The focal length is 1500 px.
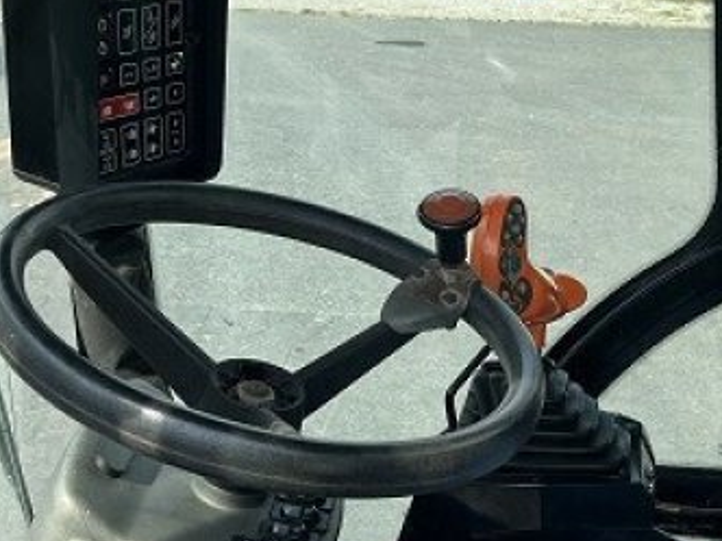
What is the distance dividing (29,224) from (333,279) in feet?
3.17

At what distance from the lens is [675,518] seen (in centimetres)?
199

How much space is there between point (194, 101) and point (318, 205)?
0.20m

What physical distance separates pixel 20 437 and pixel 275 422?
0.39 m

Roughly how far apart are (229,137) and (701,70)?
0.60 metres

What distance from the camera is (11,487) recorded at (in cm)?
157

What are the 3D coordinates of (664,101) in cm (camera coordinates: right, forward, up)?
(41, 201, 23)

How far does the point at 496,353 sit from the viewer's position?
4.43 feet

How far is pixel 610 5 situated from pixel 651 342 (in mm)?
441

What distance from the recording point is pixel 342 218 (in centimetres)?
146

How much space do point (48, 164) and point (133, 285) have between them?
14cm

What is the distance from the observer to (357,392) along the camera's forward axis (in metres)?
2.31

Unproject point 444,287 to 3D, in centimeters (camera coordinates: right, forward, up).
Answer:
(8, 134, -2)

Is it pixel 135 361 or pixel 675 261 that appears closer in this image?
pixel 135 361

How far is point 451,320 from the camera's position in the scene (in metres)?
1.34

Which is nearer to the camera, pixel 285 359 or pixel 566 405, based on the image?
pixel 566 405

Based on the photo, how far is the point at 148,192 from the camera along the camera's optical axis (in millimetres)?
1410

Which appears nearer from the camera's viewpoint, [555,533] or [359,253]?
[359,253]

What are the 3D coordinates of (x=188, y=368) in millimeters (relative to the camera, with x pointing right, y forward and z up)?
(-148, 1291, -84)

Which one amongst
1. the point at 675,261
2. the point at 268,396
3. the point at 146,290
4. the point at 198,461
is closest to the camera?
the point at 198,461

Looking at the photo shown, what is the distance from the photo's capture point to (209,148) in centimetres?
163

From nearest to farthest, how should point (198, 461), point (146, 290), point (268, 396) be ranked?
1. point (198, 461)
2. point (268, 396)
3. point (146, 290)

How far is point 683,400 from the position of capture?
6.89ft
